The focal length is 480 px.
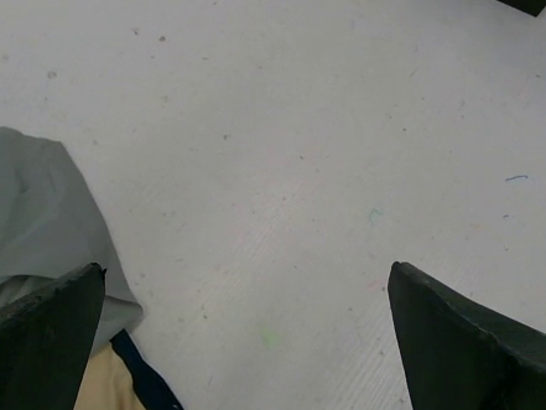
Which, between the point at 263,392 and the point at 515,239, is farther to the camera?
the point at 515,239

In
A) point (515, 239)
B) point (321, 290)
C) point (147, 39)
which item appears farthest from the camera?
point (147, 39)

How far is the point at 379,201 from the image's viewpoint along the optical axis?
428mm

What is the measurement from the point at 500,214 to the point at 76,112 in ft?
1.29

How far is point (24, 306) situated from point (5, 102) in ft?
1.25

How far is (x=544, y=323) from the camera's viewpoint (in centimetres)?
40.4

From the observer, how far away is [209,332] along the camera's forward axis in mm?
365

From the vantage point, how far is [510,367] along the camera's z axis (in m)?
0.08

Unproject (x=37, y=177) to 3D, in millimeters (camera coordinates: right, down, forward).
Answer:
(-190, -22, 389)

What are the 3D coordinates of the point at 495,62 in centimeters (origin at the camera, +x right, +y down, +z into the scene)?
(24.1, -15.4, 51.2)

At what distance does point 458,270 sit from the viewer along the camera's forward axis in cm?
41.2

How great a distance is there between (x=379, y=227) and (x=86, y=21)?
342mm

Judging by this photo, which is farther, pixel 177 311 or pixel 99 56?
pixel 99 56

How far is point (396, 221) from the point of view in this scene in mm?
422

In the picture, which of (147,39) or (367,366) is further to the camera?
(147,39)

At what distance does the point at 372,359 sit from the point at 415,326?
0.876ft

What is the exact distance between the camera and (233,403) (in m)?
0.35

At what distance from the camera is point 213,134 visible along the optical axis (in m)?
0.43

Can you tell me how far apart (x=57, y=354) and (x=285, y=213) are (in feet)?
1.00

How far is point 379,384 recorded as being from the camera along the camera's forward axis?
36.7 centimetres

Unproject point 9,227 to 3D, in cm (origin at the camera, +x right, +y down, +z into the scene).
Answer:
(-19.6, 1.6, 35.7)

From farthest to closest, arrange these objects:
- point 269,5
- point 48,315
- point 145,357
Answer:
point 269,5 → point 145,357 → point 48,315

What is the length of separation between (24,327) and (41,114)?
14.53 inches
